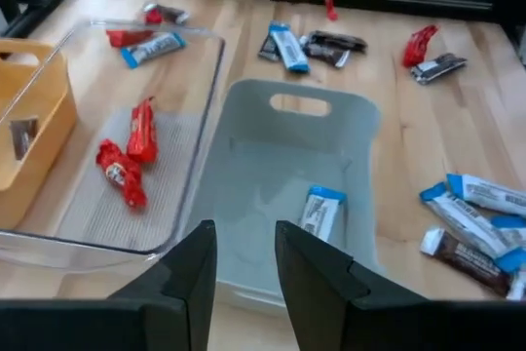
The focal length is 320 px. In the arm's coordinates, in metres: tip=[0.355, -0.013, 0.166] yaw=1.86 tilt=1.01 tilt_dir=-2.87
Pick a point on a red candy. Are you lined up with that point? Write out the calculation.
Red candy: pixel (121, 169)
Going straight down, the gripper lands at: (226, 337)
Gap right in the image ≈ -0.101 m
Gap up in the image ≈ 0.142 m
Image right, in the arm's axes = (cos(yaw), sin(yaw)) = (cos(1.86), sin(1.86)) = (-0.285, 0.958)
Image up, in the arm's axes = (-sin(yaw), cos(yaw)) = (-0.958, -0.285)
Move = gap right × image right + gap up × image up = -0.101 × (-0.285, 0.958) + 0.142 × (-0.958, -0.285) = (-0.107, -0.137) m
New position = tip + move = (0.355, -0.013) + (-0.107, -0.137) = (0.248, -0.150) m
Distance to move = √((-0.107)² + (-0.137)²) = 0.174 m
Lined up (within 0.02 m)? 0.174 ≥ 0.02, so no
